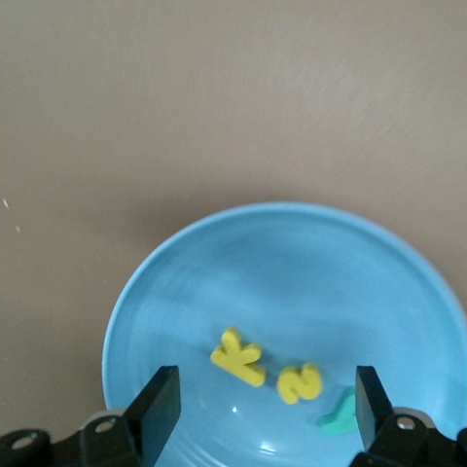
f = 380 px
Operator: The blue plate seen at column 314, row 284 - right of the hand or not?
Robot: yes
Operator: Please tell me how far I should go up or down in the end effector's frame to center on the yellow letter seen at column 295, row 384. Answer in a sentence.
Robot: The up/down move of the end effector in its own frame that lines it up with the yellow letter seen at column 295, row 384 is 2.5 cm down.
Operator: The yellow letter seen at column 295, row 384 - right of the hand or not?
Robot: yes
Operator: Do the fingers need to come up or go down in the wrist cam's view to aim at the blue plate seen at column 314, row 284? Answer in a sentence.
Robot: Head up to aim at the blue plate seen at column 314, row 284.
